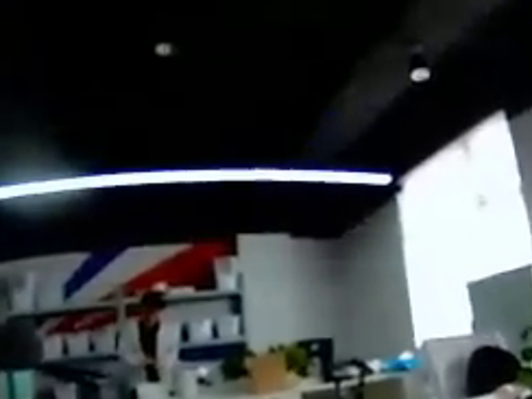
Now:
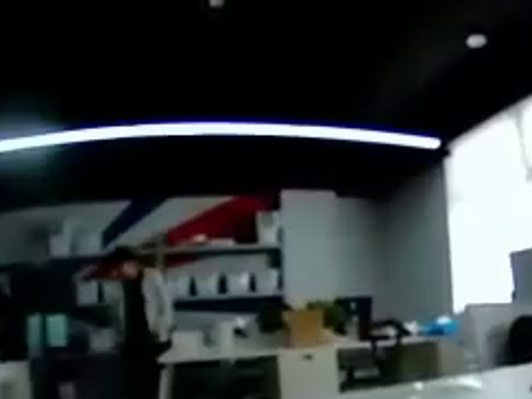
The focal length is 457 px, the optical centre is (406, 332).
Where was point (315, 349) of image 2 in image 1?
[279, 394]
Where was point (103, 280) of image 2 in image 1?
[67, 333]
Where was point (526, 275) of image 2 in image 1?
[484, 305]
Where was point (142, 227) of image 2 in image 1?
[103, 279]
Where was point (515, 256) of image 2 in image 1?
[473, 286]
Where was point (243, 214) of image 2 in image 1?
[201, 261]
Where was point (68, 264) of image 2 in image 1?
[31, 320]
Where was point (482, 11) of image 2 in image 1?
[425, 44]
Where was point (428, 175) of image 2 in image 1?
[382, 211]
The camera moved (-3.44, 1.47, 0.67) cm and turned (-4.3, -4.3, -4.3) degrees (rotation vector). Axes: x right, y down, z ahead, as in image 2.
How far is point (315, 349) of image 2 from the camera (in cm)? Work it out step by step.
Same point in image 1: (279, 394)
Lens distortion: small
With the camera's turn undone = (279, 394) rotated by (4.3, 4.3, 4.3) degrees = (313, 350)
Disparity in x = 313 − 315 = -2 px, too small to triangulate
Estimated depth ≈ 300.7 cm
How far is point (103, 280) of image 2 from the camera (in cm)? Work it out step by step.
Same point in image 1: (67, 333)
Lens distortion: too large to triangulate
Estimated depth ≈ 413.9 cm
